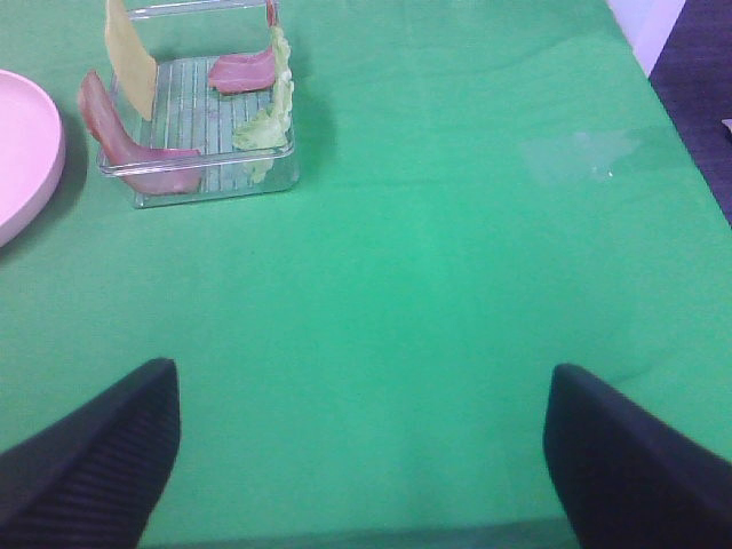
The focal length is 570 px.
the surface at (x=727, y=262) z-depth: 15.3in
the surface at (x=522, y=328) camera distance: 14.2in
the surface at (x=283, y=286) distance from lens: 15.1in
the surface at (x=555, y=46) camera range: 20.6in
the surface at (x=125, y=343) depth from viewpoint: 14.2in
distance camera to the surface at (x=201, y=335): 14.3in
